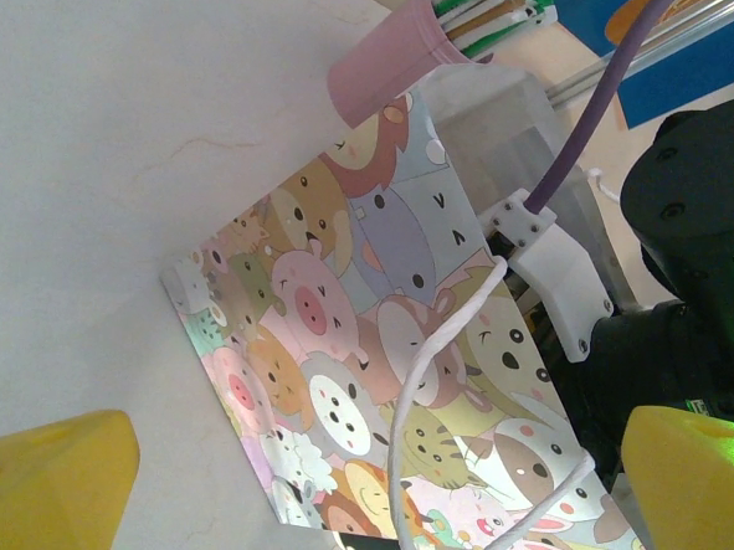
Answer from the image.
Operator: How far should the end effector advance along its axis to be level with the cartoon-print bag at column 333, row 314? Reply in plain English.
Robot: The along-axis distance from the fingertips to the cartoon-print bag at column 333, row 314 works out to 133 millimetres.
Operator: For alignment with the cartoon-print bag at column 333, row 314, would you move the gripper left or right? Reply in plain English.
Robot: From the hand's current position, the cartoon-print bag at column 333, row 314 is to the left.
